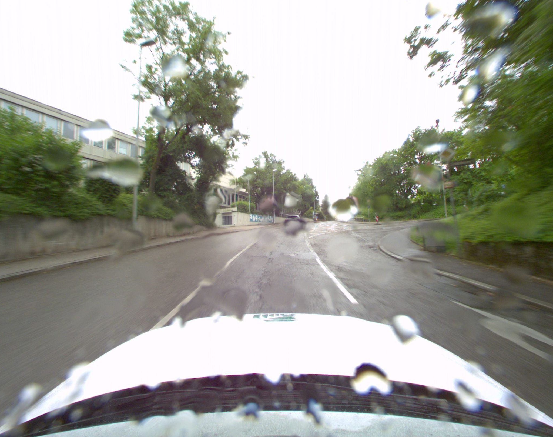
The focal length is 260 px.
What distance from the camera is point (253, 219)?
5012 centimetres

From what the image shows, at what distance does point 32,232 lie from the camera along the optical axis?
8.91 metres

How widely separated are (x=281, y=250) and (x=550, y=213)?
8.59m

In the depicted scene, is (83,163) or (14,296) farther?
(83,163)

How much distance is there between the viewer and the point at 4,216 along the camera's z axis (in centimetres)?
778

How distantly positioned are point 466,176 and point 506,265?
3368 centimetres

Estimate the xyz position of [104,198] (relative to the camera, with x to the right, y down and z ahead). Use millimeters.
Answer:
(-8657, -1001, 12897)

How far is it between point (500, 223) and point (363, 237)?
9723 mm

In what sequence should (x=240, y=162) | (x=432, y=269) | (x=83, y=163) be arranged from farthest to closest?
(x=240, y=162) → (x=83, y=163) → (x=432, y=269)

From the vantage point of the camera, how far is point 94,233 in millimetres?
11752

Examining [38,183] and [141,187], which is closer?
[38,183]

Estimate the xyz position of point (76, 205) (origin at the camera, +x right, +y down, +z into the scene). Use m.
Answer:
(-8.70, -0.56, 11.12)

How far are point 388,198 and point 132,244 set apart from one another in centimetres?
3727

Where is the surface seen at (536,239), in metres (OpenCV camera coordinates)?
(5.91, 0.47, 6.11)

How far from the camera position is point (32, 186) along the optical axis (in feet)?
31.1

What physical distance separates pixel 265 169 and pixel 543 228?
51450 millimetres

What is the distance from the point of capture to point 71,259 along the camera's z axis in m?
8.61

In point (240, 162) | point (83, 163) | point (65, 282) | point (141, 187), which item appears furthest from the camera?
point (240, 162)

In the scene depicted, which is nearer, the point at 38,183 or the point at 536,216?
the point at 536,216

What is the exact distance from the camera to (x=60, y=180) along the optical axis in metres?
9.69

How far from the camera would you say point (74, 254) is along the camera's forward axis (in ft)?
32.4

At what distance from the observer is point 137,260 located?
30.1 feet

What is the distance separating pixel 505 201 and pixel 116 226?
661 inches
